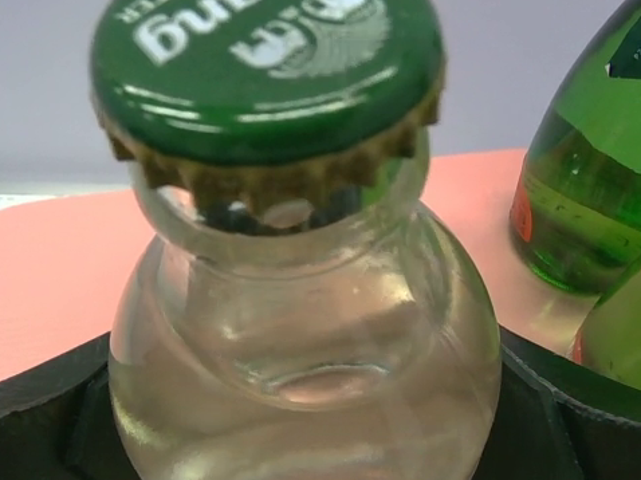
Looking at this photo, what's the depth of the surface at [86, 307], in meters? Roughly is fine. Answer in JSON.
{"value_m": 0.21}
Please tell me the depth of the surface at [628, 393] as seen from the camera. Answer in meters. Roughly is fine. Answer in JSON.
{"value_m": 0.08}
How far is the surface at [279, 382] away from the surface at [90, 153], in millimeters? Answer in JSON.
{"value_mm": 692}
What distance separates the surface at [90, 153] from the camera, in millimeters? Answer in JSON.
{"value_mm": 687}
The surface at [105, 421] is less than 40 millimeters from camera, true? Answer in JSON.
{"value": false}
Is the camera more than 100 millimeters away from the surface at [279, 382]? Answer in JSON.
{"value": false}
